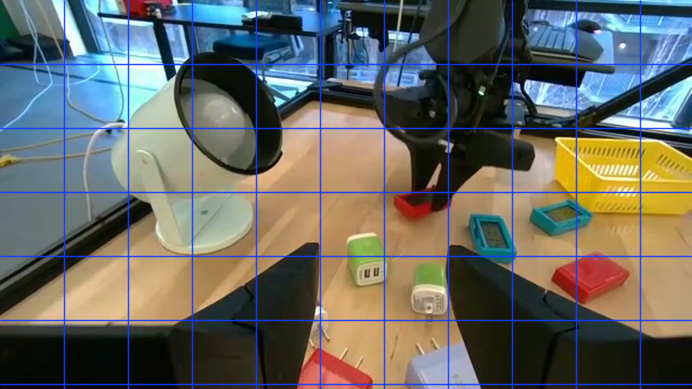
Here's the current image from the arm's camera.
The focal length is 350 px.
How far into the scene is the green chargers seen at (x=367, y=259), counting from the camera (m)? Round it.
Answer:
0.32 meters
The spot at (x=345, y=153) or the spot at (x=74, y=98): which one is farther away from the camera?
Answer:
the spot at (x=74, y=98)
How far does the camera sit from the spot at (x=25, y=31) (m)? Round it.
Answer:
3.72 meters
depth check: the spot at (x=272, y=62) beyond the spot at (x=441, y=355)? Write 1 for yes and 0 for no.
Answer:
1
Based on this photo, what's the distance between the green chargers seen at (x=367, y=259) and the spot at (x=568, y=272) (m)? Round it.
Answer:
0.19 meters
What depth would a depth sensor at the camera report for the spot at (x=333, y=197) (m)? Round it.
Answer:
0.45 meters
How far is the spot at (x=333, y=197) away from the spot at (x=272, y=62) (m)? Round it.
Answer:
2.67 meters
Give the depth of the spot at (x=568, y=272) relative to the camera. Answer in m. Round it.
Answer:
0.33 meters
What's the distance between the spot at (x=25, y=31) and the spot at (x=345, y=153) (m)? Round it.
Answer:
4.99 meters
